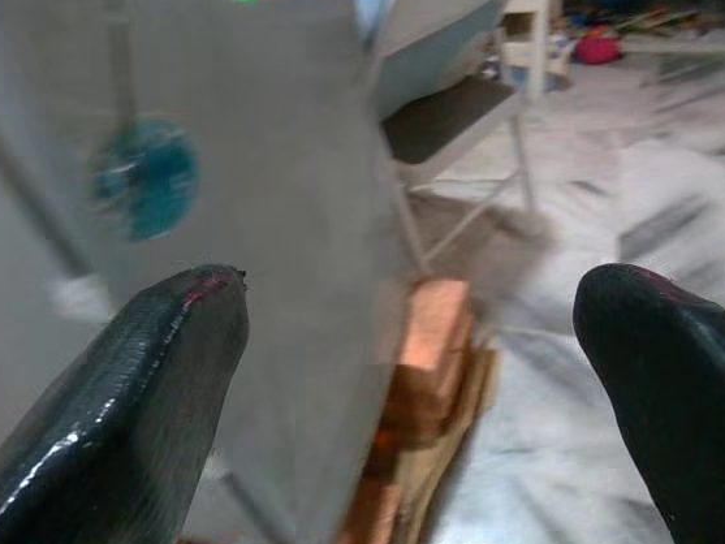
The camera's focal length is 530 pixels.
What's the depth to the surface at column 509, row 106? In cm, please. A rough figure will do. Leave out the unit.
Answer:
105
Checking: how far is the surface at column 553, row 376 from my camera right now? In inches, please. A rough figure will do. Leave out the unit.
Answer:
39
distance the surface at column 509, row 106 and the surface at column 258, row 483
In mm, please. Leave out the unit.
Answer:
867
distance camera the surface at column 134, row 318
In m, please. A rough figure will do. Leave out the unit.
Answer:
0.07
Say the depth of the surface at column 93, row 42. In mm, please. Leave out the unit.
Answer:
271
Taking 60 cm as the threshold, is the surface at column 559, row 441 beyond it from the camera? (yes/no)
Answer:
yes
